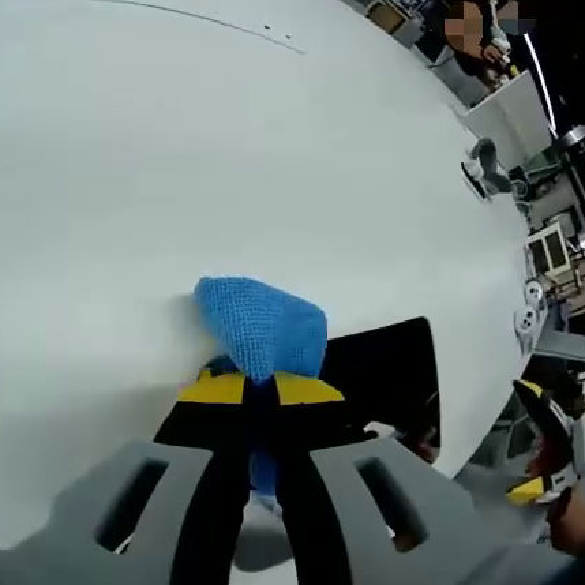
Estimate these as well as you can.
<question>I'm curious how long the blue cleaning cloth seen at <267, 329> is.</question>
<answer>6.3 centimeters</answer>
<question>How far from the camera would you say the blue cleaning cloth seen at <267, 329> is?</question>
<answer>12.0 centimeters</answer>
